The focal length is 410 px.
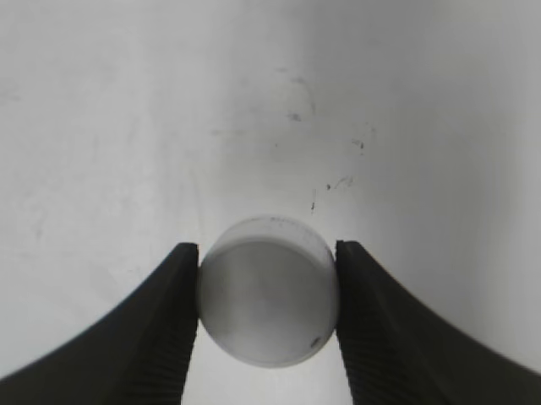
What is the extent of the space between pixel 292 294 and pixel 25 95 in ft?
0.49

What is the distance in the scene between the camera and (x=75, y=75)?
17.7cm

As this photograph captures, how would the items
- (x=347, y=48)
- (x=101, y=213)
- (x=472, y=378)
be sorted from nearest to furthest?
1. (x=472, y=378)
2. (x=347, y=48)
3. (x=101, y=213)

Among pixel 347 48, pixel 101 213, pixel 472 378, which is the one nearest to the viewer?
pixel 472 378

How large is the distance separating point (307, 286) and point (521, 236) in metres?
0.11

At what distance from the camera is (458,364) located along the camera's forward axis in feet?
0.21

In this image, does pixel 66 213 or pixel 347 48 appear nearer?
pixel 347 48

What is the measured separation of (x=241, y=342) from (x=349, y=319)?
30 millimetres

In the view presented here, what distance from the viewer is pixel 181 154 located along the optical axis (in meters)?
0.18

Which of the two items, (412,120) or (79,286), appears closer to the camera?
(412,120)

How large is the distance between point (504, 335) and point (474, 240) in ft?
0.14

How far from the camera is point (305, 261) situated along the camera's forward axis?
4.17 inches

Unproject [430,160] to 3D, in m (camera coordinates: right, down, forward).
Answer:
(0.062, -0.010, 0.164)

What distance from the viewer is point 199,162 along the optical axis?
176 millimetres

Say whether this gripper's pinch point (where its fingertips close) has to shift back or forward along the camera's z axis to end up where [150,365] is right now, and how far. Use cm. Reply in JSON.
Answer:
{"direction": "back", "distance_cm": 4.8}

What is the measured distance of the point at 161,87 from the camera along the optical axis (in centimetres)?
17.3

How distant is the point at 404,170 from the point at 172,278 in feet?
0.35

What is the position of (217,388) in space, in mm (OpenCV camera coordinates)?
(-25, 92, 191)

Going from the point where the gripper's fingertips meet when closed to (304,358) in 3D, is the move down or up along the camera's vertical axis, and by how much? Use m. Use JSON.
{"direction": "down", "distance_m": 0.020}

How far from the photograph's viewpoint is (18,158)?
0.608 feet

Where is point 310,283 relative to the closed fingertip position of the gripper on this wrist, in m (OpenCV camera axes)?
(0.011, -0.001, -0.015)

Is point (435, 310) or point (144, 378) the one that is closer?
point (144, 378)

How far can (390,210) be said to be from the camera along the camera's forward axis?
16.9 centimetres

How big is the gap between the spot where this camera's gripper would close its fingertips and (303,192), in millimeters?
58

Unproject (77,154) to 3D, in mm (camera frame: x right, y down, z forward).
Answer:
(-85, -14, 182)

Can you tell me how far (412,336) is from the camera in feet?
0.24

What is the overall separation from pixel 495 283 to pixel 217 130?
0.13 metres
